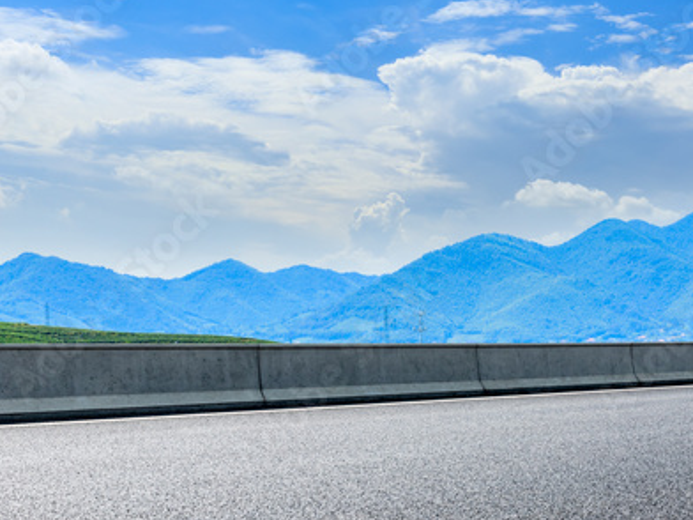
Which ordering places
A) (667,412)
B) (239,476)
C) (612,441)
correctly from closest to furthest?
(239,476) → (612,441) → (667,412)

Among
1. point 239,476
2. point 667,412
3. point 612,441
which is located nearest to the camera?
point 239,476

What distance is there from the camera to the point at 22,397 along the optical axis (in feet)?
44.3

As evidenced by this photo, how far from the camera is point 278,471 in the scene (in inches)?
331

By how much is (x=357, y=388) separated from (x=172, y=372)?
8.99 ft

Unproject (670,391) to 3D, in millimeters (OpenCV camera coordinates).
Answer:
(5102, 2064, 17916)

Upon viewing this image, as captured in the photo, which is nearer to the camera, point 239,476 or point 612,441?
point 239,476

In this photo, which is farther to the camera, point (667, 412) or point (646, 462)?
point (667, 412)

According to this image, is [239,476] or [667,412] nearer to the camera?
[239,476]

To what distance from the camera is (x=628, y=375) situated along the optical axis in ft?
67.3

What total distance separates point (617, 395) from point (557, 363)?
2.61m

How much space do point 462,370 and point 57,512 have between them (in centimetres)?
1174

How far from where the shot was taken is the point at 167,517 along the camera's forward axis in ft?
21.2

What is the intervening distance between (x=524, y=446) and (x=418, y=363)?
7572 millimetres

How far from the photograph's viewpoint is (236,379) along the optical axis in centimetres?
1523

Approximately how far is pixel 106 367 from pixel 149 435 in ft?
10.9

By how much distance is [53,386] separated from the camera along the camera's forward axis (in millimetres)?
13793

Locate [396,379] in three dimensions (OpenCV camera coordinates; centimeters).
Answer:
(74, 174, 1698)

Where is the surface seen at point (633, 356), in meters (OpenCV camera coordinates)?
(5.21, 1.74, 20.78)

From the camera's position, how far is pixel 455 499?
22.5ft

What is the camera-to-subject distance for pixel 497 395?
17.7 m

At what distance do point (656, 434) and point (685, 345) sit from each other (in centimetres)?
1181

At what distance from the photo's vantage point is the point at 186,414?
1417cm
